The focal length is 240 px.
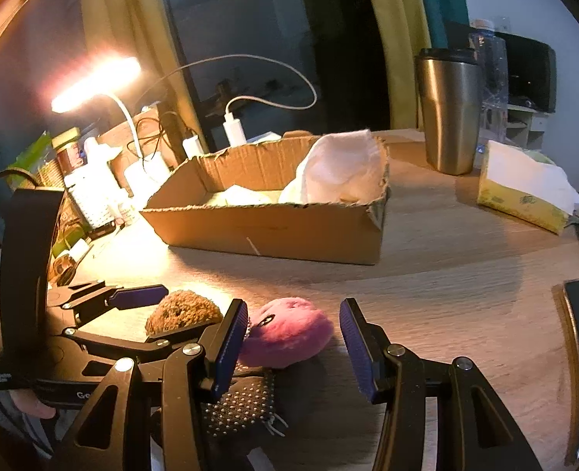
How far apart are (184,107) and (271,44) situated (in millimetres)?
383

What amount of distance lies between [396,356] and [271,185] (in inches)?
10.67

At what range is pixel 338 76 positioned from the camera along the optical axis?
0.70m

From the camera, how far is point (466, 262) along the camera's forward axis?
163mm

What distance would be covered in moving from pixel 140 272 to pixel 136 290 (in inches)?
4.07

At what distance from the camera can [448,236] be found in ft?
0.62

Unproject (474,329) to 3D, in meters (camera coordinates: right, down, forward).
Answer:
(0.131, 0.065, 0.121)

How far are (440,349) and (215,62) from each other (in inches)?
31.03

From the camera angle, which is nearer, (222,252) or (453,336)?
(453,336)

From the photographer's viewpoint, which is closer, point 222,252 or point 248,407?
point 248,407

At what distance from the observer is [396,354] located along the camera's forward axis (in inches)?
2.82

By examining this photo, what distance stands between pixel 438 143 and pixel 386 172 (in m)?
0.16

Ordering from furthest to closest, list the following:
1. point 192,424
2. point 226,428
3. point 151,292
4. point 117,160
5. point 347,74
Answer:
1. point 347,74
2. point 117,160
3. point 151,292
4. point 226,428
5. point 192,424

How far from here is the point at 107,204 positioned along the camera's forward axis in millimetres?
357

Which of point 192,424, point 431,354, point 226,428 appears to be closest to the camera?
point 192,424

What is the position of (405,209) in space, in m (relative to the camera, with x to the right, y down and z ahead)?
(0.124, -0.028, 0.233)

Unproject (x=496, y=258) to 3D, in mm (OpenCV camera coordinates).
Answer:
(185, 19, 154)

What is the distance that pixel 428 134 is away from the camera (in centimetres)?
25.8

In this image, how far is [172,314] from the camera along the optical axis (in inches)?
6.35

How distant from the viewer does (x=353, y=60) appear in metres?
0.67

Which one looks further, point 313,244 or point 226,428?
point 313,244

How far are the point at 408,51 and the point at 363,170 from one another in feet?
2.52

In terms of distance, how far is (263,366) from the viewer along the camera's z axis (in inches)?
4.36
